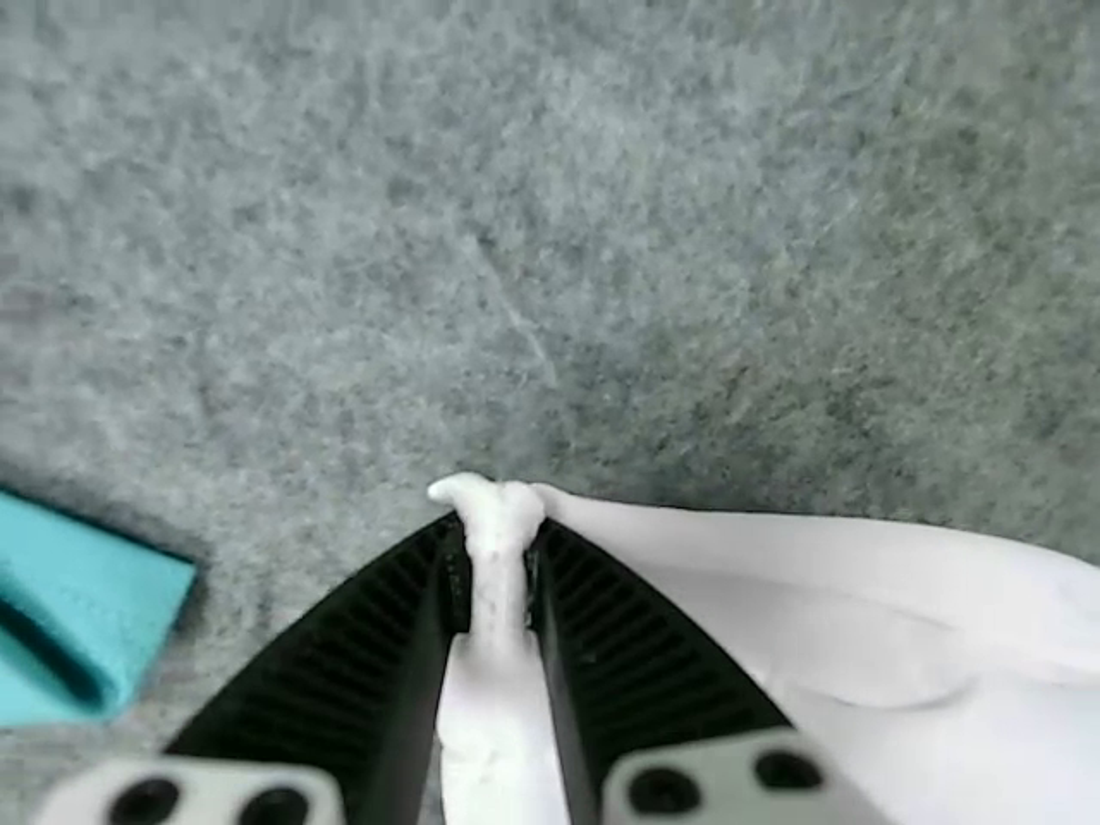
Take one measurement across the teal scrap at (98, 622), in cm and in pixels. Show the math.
True span ≈ 3.0 cm
Opposite edges: (98, 526), (98, 721)
Apparent span = 721 − 526 = 195 px
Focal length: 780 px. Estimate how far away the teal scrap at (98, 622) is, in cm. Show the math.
Depth = focal length × true span ÷ apparent span = 780 × 3.0 ÷ 195 = 12.0 cm
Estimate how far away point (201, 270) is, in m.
0.11
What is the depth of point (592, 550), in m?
0.12
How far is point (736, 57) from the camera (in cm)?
10.4
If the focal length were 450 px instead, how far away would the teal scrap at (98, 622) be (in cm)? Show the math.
Depth = focal length × true span ÷ apparent span = 450 × 3.0 ÷ 195 = 6.9 cm
